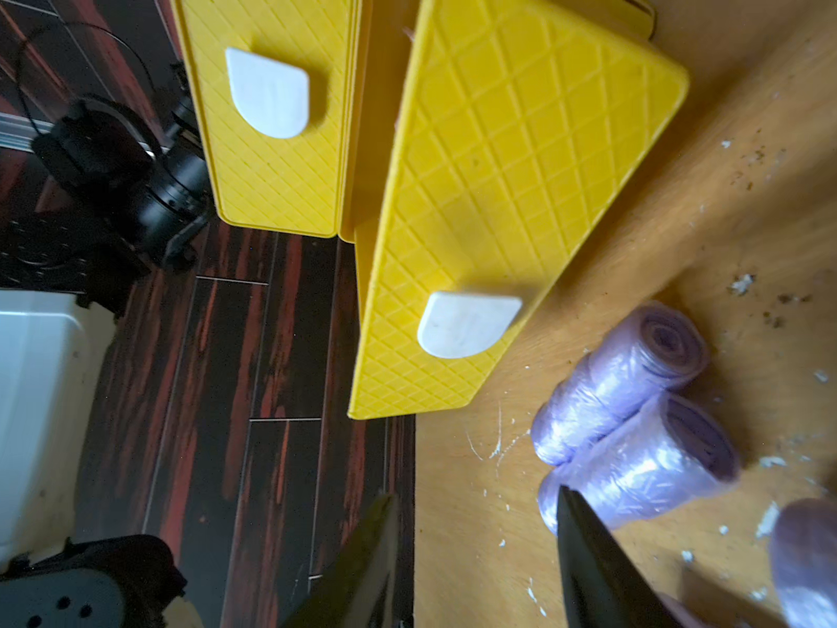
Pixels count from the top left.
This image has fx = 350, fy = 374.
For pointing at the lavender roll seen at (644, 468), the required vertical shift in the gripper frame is down.
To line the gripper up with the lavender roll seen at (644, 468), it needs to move 6.8 centimeters to the right.
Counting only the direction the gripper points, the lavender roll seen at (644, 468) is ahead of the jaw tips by 3.5 centimeters.
